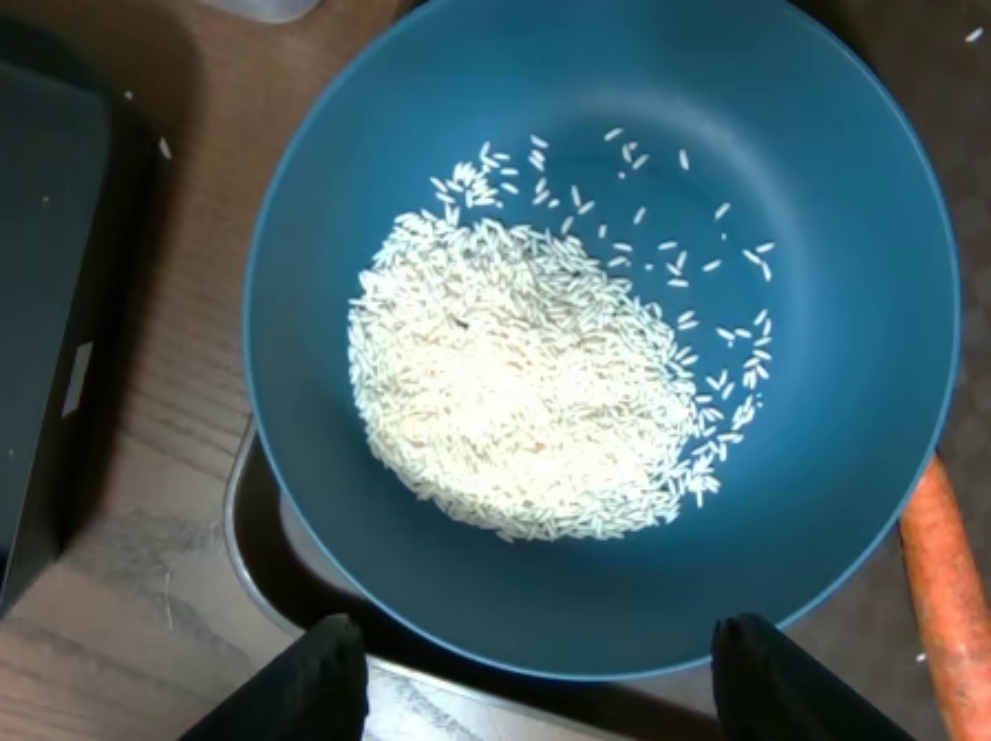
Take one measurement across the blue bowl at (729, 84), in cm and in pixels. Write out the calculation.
Physical size ≈ 19.8 cm
Edge pixels: (246, 339), (956, 339)
Apparent size = 956 − 246 = 710 px
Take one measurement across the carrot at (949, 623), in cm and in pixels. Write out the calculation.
Physical size ≈ 2.4 cm
Edge pixels: (922, 632), (989, 610)
Apparent size = √((989 − 922)² + (632 − 610)²) = 71 px
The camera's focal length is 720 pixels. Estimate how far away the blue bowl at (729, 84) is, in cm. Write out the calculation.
Depth = focal length × physical size ÷ apparent size = 720 × 19.8 ÷ 710 = 20.1 cm
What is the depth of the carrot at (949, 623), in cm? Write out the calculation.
Depth = focal length × physical size ÷ apparent size = 720 × 2.4 ÷ 71 = 24.3 cm
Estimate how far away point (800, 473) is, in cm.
23.8
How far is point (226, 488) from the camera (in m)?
0.241
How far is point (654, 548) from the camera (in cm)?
25.0
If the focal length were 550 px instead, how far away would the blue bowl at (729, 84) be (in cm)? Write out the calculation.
Depth = focal length × physical size ÷ apparent size = 550 × 19.8 ÷ 710 = 15.3 cm
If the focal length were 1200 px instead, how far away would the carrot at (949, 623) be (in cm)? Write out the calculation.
Depth = focal length × physical size ÷ apparent size = 1200 × 2.4 ÷ 71 = 40.6 cm
